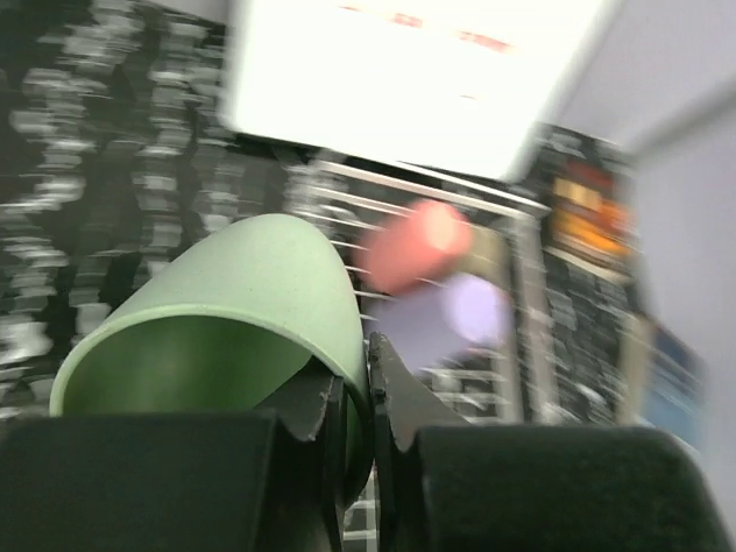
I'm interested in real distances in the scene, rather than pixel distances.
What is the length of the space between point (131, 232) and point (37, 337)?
0.412ft

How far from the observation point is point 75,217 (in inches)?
17.15

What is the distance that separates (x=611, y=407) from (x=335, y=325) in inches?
27.41

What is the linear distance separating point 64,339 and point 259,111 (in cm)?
30.3

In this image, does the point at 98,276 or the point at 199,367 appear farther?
the point at 98,276

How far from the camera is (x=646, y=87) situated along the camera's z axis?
0.75 meters

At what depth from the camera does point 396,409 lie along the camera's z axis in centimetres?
8.3

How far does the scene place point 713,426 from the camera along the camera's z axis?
2.389 feet

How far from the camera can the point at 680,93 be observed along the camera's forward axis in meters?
0.76

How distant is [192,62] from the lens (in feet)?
1.78

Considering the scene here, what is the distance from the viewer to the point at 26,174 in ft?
1.41

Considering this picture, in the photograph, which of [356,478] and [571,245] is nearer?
[356,478]

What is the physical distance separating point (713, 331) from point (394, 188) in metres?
0.59

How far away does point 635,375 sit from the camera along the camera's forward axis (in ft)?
2.23

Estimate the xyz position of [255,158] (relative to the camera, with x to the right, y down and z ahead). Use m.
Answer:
(-0.133, -0.139, 0.539)

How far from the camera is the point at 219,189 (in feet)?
1.67

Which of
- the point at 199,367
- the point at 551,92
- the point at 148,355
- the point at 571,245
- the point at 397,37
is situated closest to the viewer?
the point at 148,355

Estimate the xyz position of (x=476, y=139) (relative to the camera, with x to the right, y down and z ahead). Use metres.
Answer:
(0.146, -0.184, 0.611)

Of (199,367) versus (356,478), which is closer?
(356,478)

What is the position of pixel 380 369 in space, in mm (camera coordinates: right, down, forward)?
(3, 21, 102)

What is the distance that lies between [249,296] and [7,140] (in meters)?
0.48

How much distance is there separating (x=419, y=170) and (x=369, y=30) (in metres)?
0.20

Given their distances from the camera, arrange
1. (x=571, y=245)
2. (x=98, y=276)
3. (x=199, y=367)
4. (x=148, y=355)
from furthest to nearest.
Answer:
(x=571, y=245) → (x=98, y=276) → (x=199, y=367) → (x=148, y=355)
